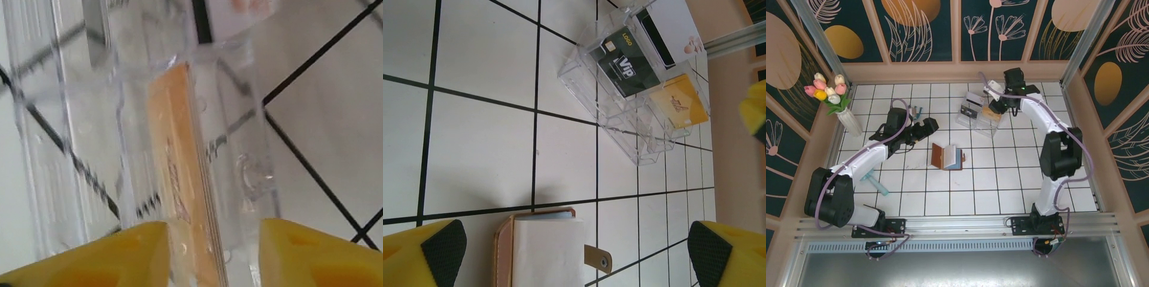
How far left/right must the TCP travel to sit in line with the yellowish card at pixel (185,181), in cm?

1.0 cm to the left

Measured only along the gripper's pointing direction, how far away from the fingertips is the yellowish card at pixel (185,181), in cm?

~5.2 cm

